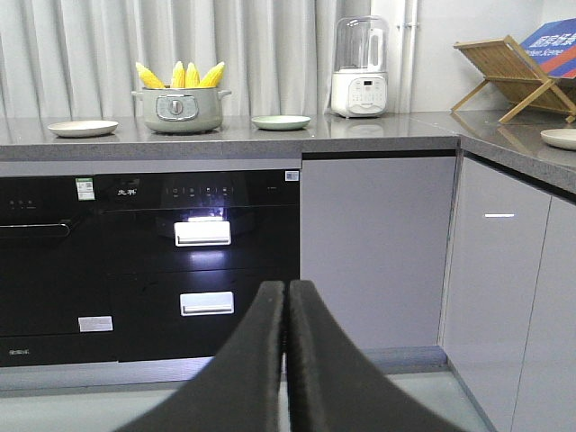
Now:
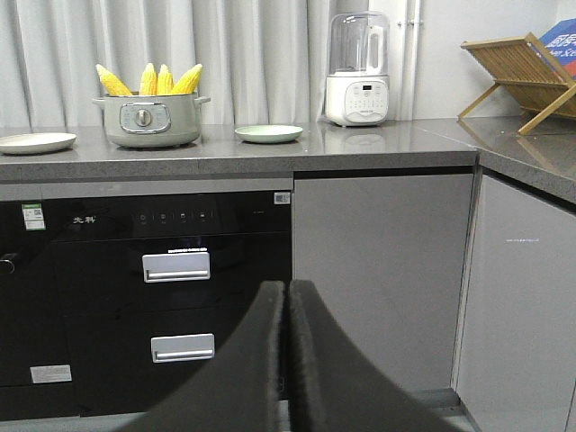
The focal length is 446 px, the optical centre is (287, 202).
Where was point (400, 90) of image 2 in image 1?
[399, 85]
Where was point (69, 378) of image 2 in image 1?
[110, 328]
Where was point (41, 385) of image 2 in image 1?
[87, 333]
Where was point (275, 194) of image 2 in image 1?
[286, 173]
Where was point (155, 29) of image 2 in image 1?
[181, 31]
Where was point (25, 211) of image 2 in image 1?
[78, 183]
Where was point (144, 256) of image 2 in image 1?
[176, 224]
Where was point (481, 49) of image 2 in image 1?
[470, 49]
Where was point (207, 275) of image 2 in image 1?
[228, 241]
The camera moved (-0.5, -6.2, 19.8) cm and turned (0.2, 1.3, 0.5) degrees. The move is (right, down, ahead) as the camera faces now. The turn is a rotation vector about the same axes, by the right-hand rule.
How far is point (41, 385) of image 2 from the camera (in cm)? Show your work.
Match in image 1: (87, 333)
Lens distortion: small
Without the rotation = (87, 333) rotated by (-0.2, -1.3, -0.5) degrees = (76, 338)
Parallax in y = 338 - 385 = -47 px
Pixels from centre = 338 - 202 = 136 px
Depth = (focal length * move down - pixels from centre * move ahead) / parallax = (446 * (-6.2) - 136 * 19.8) / (-47) = (-2765.2 - 2692.8) / (-47) = -5458 / (-47) = 116.1 cm
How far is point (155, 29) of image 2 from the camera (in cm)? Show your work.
Match in image 1: (181, 31)
Lens distortion: small
Without the rotation = (181, 31) rotated by (-0.2, -1.3, -0.5) degrees = (169, 33)
Parallax in x = 169 - 155 = 14 px
Pixels from centre = 169 - 287 = -118 px
Depth = (focal length * move right - pixels from centre * move ahead) / parallax = (446 * (-0.5) - (-118) * 19.8) / 14 = (-223 - (-2336.4)) / 14 = 2113.4 / 14 = 151.0 cm
